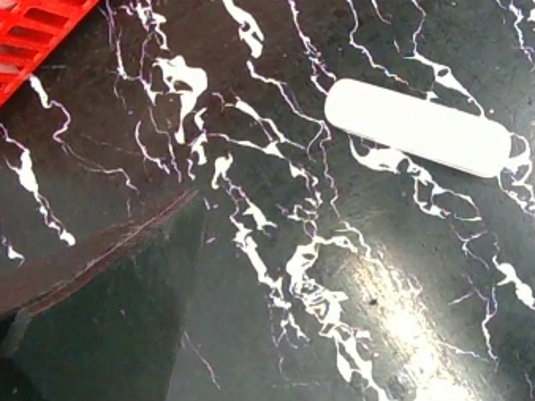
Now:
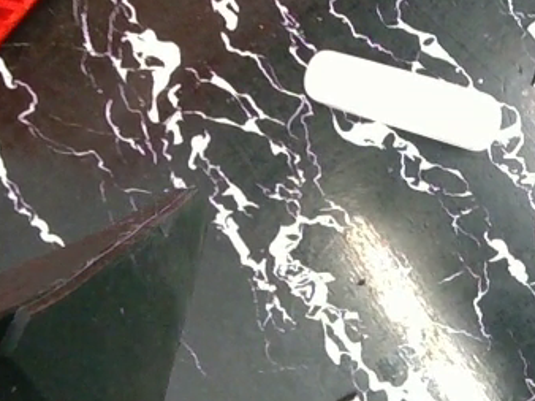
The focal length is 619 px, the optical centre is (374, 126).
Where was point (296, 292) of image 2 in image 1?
[311, 310]
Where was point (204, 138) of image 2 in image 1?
[227, 159]
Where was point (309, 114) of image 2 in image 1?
[327, 139]
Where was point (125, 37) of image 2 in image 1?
[156, 62]
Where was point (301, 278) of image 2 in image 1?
[315, 296]
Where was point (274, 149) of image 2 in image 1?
[293, 172]
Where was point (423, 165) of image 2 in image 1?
[435, 190]
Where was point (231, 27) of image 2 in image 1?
[256, 55]
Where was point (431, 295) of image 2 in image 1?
[440, 316]
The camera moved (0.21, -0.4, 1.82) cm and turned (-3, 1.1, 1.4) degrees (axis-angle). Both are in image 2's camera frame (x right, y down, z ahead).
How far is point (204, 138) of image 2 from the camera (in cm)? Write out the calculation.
In image 1: (227, 159)
Lens distortion: small
Corrected for the turn = (227, 159) rotated by (3, -1.1, -1.4) degrees = (215, 130)
Parallax in x = 215 − 204 = 11 px
Pixels from centre = 215 − 374 = -159 px
Depth = (focal length × move right − pixels from centre × move ahead) / parallax = (619 × 0.21 − (-159) × 1.82) / 11 = (129.99 − (-289.38)) / 11 = 419.37 / 11 = 38.1 cm
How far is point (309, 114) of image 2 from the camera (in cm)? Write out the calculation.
In image 1: (327, 139)
Lens distortion: small
Corrected for the turn = (327, 139) rotated by (3, -1.1, -1.4) degrees = (315, 108)
Parallax in x = 315 − 309 = 6 px, too small to triangulate
Depth by eye ≈ 36.6 cm
